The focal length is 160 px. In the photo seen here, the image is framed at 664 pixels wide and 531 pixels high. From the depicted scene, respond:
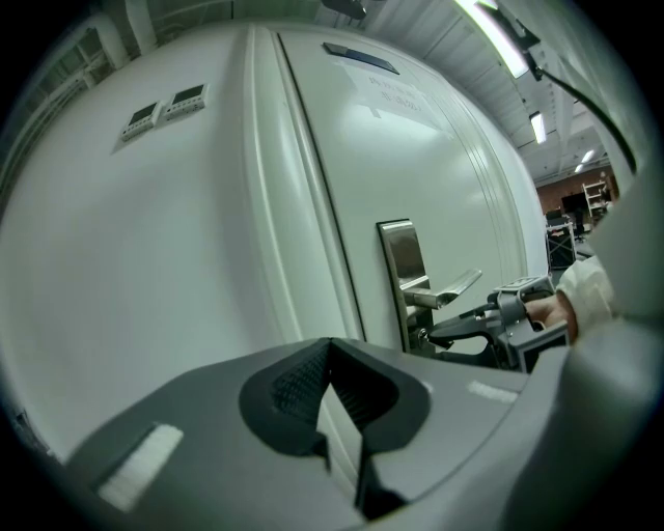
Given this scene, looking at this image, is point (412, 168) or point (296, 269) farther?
point (412, 168)

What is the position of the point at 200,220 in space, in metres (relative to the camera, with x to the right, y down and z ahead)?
(-0.159, -0.056, 0.156)

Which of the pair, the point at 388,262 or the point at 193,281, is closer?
the point at 193,281

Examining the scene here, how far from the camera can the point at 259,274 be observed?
17.2 centimetres

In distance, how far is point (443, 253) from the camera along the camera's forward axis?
0.873ft

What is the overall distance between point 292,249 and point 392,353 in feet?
0.464

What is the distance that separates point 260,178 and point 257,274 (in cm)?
11.3

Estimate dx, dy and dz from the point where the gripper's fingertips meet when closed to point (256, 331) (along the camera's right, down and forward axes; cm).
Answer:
(-9.5, 2.4, 5.8)

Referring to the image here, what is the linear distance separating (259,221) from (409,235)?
21.3 cm

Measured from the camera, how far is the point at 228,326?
159 mm

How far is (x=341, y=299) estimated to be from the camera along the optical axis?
0.660ft

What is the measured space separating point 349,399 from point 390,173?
308 mm

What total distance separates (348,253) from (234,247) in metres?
0.141

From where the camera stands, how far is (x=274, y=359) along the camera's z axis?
72mm

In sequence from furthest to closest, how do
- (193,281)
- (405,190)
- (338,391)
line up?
(405,190), (193,281), (338,391)

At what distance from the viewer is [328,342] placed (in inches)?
3.89

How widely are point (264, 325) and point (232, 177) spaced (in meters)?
0.191

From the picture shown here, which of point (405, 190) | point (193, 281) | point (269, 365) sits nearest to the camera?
point (269, 365)

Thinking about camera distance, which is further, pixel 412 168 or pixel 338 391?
pixel 412 168

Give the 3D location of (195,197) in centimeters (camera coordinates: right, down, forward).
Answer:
(-17.3, -8.8, 15.4)

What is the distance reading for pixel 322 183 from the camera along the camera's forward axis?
205 mm

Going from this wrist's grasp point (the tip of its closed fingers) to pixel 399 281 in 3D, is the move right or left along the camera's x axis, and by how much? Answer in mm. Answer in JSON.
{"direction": "right", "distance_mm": 94}

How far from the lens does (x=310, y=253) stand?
0.185 meters

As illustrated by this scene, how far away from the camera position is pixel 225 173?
16.6 cm

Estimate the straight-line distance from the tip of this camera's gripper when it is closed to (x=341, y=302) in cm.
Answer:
9.1

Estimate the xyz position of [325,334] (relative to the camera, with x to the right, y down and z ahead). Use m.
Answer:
(-0.007, 0.084, 0.182)

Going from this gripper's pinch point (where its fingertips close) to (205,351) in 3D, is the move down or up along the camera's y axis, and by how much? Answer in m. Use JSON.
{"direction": "down", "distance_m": 0.051}
